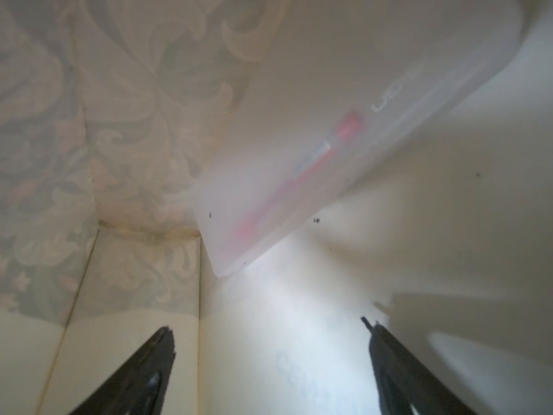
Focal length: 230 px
- sensor-to-spot at pixel (160, 350) distance: 0.084 m
- distance camera to the spot at pixel (138, 378): 0.070 m
- the spot at pixel (487, 391) distance from lens: 0.078 m
